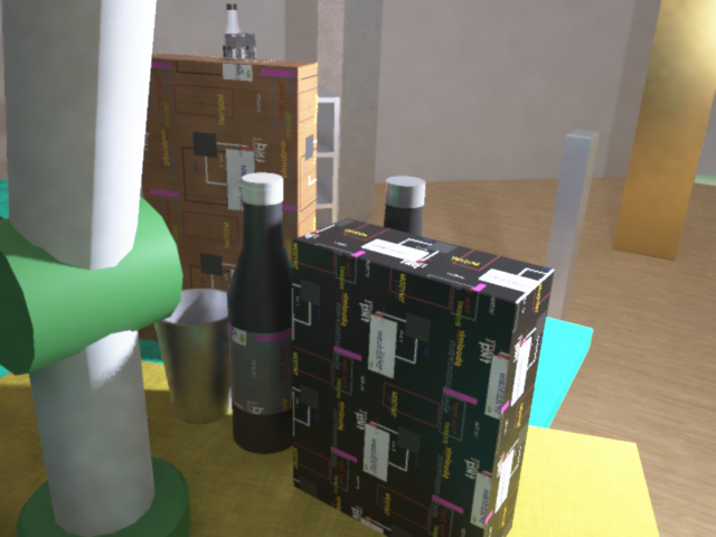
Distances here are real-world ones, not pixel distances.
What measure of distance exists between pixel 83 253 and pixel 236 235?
0.31 meters

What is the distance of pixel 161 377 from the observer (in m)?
0.65

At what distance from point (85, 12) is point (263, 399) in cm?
33.4

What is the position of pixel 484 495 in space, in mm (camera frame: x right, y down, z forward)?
(79, 141, 401)

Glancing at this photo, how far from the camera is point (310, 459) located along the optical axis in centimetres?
48.7

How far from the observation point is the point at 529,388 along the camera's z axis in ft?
1.37

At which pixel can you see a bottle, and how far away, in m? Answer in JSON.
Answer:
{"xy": [262, 323], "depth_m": 0.498}

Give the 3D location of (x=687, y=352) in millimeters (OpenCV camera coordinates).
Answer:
(1087, 279, 2126)

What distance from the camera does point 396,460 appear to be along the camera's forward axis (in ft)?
1.43

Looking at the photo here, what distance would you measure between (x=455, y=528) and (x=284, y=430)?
0.579ft

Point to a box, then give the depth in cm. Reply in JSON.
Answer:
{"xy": [413, 378], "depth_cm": 40.7}

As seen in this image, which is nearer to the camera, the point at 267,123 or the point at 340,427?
the point at 340,427

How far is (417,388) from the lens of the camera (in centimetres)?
40.7

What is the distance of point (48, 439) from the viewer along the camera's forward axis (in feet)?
1.27

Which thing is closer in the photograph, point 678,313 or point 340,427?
point 340,427

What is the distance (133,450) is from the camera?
0.41 metres

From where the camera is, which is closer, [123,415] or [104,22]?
[104,22]

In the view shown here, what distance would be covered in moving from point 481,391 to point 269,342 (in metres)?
0.19

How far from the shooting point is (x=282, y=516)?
0.48m

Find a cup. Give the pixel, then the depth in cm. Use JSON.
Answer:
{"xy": [197, 356], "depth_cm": 54.4}
